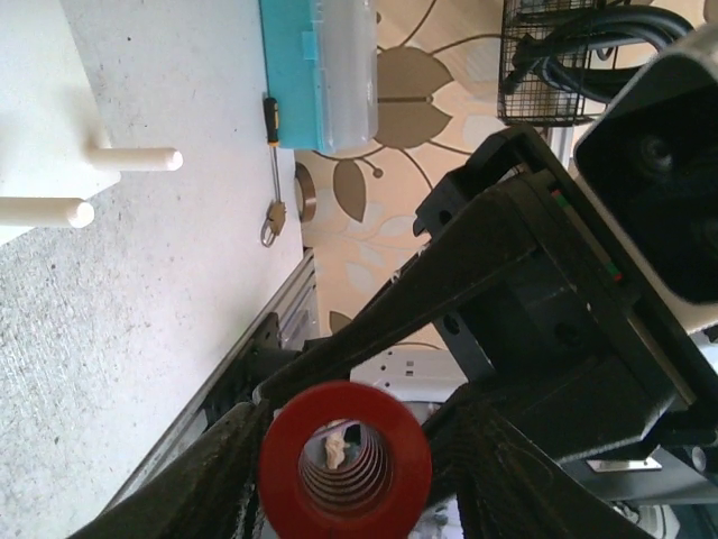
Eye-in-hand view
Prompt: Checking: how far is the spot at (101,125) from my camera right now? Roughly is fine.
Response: Depth: 28 centimetres.

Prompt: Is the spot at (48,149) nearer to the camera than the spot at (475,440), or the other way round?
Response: The spot at (475,440) is nearer.

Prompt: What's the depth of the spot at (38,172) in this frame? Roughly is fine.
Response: The spot at (38,172) sits about 24 centimetres away.

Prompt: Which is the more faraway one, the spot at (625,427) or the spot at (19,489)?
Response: The spot at (19,489), by depth.

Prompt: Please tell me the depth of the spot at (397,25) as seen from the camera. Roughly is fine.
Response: Estimated at 67 centimetres.

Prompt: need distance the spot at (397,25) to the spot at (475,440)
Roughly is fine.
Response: Estimated: 72 centimetres.

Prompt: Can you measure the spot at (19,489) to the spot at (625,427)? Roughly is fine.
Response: They're about 32 centimetres apart.

